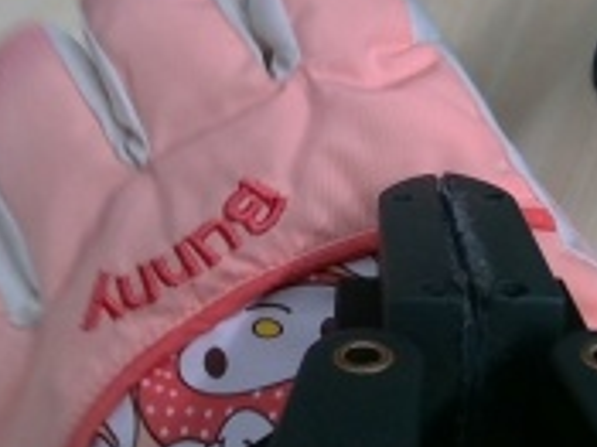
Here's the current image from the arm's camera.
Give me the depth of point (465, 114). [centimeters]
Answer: I'd say 11.4 centimetres.
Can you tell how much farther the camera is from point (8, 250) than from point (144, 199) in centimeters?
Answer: Depth difference is 2.1 centimetres.
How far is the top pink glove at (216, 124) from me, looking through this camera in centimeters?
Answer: Roughly 11.7 centimetres from the viewpoint.
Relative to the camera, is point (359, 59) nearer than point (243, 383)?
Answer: no
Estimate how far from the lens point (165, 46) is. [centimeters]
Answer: 13.0 centimetres or so.
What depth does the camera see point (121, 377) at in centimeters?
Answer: It's roughly 9.8 centimetres from the lens.
